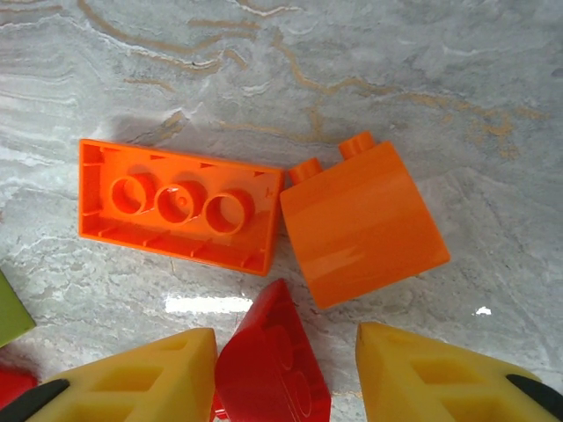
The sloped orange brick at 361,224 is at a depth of 7.9cm.
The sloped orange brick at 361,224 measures 3.1cm across.
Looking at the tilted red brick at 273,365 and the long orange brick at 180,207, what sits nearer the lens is the tilted red brick.
